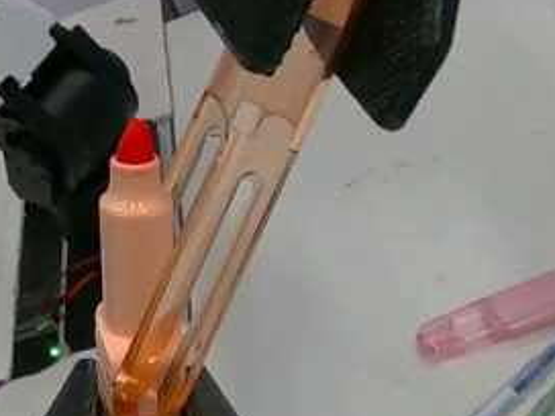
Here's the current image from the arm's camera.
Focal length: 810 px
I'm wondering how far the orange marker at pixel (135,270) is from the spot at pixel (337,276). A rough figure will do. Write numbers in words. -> thirty-eight centimetres
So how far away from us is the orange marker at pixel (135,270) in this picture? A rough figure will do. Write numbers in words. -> eleven centimetres
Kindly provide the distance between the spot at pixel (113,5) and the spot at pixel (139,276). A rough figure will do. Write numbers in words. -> sixty-nine centimetres
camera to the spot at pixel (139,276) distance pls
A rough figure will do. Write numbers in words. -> eleven centimetres
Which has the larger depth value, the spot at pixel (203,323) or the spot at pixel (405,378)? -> the spot at pixel (405,378)
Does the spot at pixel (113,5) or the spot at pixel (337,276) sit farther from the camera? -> the spot at pixel (113,5)
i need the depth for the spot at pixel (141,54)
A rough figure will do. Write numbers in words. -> sixty-nine centimetres
